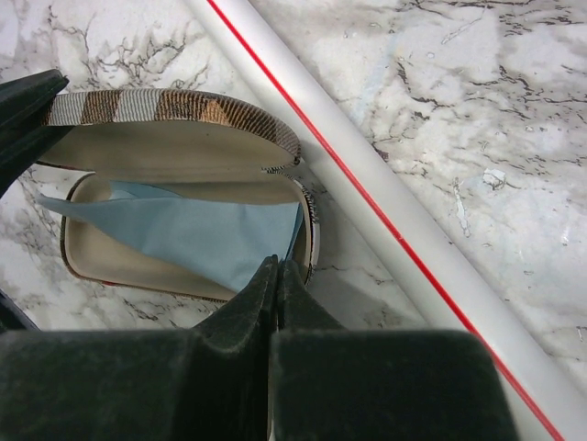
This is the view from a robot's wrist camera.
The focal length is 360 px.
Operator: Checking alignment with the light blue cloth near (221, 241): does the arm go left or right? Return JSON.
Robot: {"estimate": "left"}
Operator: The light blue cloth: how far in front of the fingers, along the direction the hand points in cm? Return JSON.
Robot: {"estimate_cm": 1.9}
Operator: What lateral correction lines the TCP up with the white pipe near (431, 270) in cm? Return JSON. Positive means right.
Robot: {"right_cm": 5.1}
